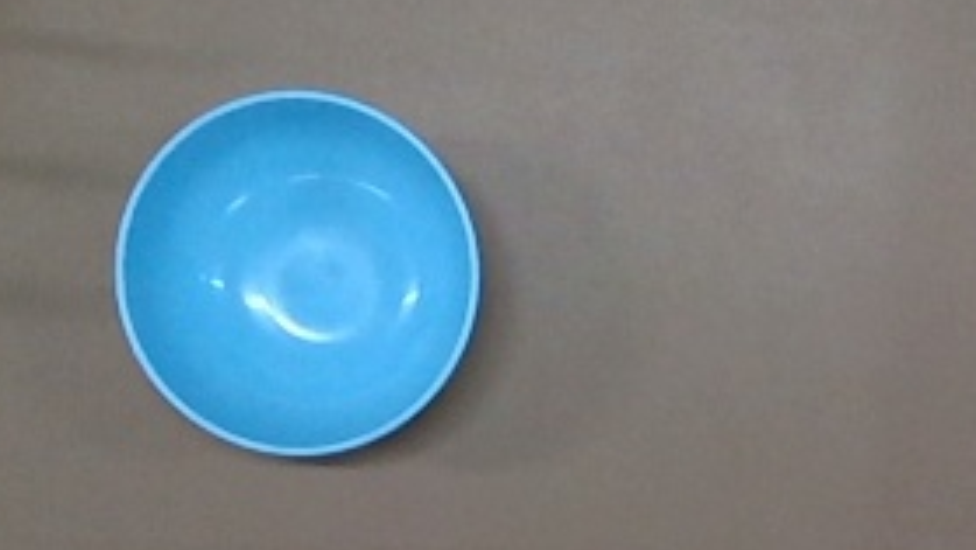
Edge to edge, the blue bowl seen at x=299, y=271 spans 5 inches.
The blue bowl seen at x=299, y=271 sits 21 inches from the camera.
